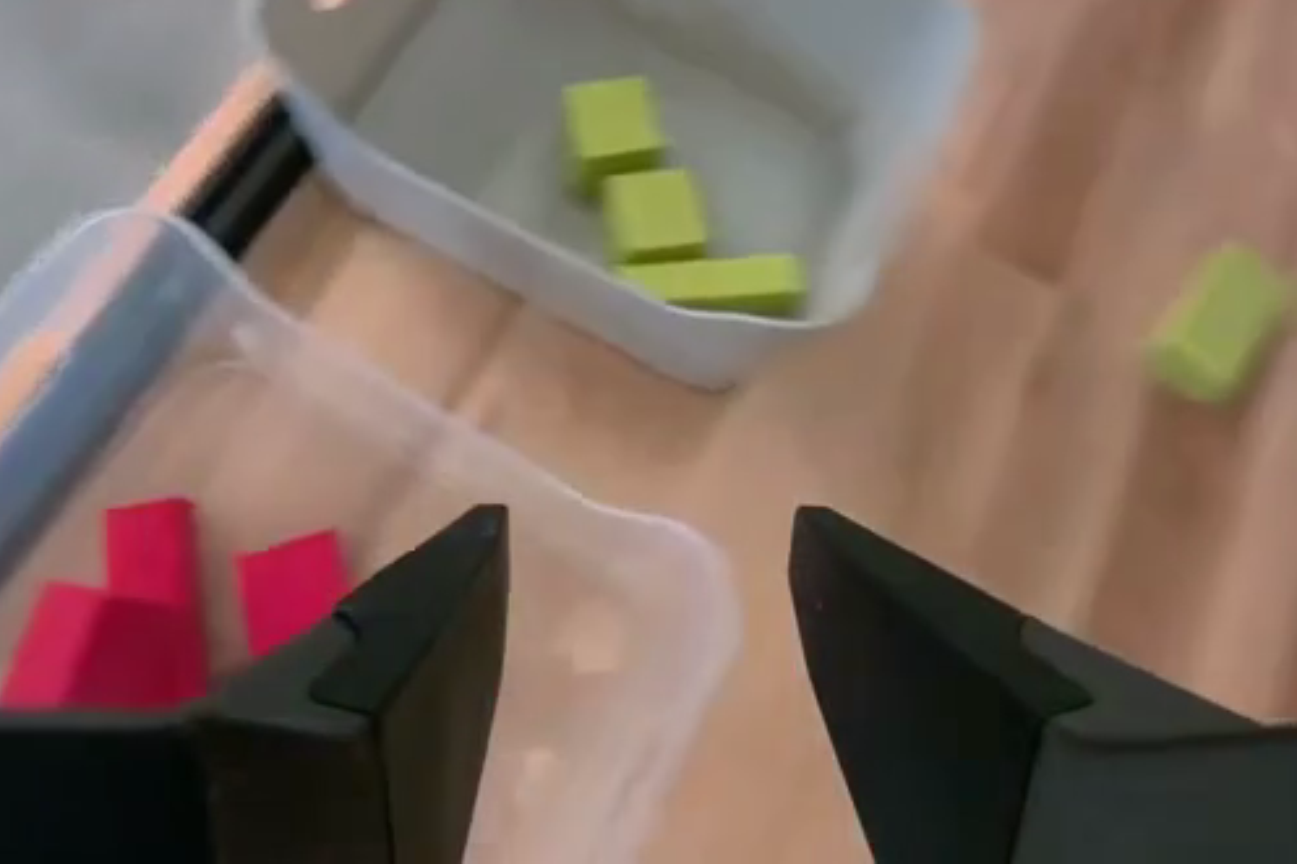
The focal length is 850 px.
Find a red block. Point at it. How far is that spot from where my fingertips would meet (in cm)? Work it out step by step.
Where the fingertips would meet: pixel (665, 549), depth ≈ 11.0 cm
Red block: pixel (296, 575), depth ≈ 25.2 cm
Forward = object depth - fingertip depth = 25.2 - 11.0 = 14.2 cm
Right of the fingertips ≈ -9.7 cm
Down from the fingertips ≈ 3.3 cm
Straight-line distance = sqrt(forward^2 + right^2 + down^2) = sqrt(14.2^2 + (-9.7)^2 + 3.3^2) = 17.5 cm
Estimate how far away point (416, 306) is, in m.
0.306
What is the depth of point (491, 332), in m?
0.305
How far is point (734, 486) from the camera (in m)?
0.296
